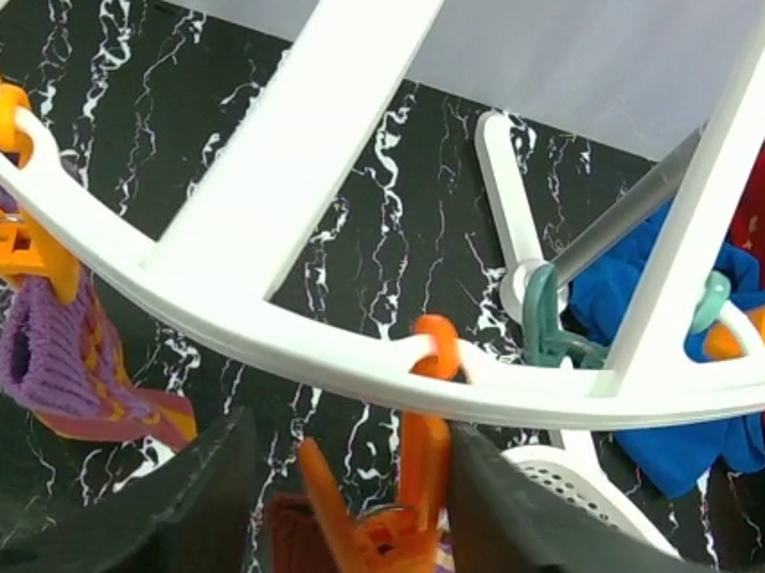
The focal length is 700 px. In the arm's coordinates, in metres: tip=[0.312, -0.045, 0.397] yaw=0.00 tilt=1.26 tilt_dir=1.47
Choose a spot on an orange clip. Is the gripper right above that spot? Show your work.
Orange clip: at (383, 550)
Spot straight below the gripper: (351, 436)
Error right in the image ≈ 0.007 m
Error up in the image ≈ -0.023 m
Image right, in the arm's axes = (cos(yaw), sin(yaw)) = (cos(0.00), sin(0.00)) = (1.000, 0.000)
Image up, in the arm's axes = (-sin(yaw), cos(yaw)) = (0.000, 1.000)
Move = error right × image right + error up × image up = 0.007 × (1.000, 0.000) + (-0.023) × (0.000, 1.000) = (0.007, -0.023) m
Target = tip + move = (0.312, -0.045) + (0.007, -0.023) = (0.319, -0.068) m
Length of the move = √(0.007² + (-0.023)²) = 0.024 m
Lined up (within 0.02 m)? 0.024 ≥ 0.02, so no
